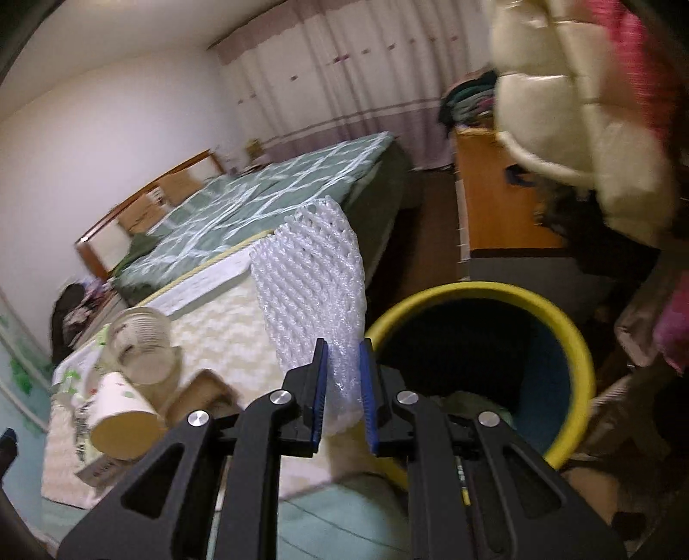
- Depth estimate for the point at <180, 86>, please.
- around 81.0 inches
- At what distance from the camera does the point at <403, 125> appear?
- around 92.3 inches
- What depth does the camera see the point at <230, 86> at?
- around 101.1 inches
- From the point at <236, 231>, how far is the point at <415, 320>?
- around 39.3 inches
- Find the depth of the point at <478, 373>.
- around 12.4 inches
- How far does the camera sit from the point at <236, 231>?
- around 42.6 inches
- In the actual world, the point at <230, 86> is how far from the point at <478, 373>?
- around 153.8 inches
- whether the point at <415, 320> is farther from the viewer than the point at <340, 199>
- no
